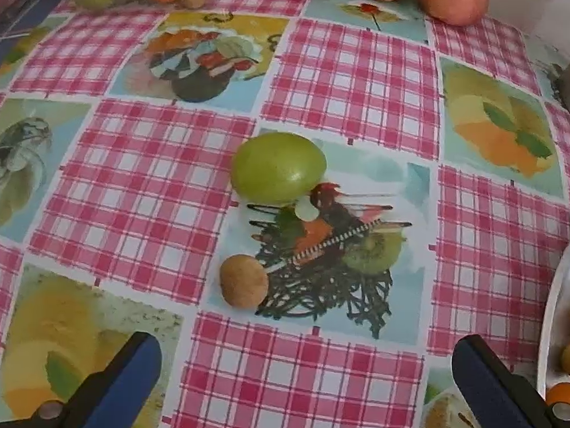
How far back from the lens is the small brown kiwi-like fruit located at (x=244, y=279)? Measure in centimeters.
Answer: 16.2cm
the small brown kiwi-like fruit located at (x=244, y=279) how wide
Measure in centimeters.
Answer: 2.3cm
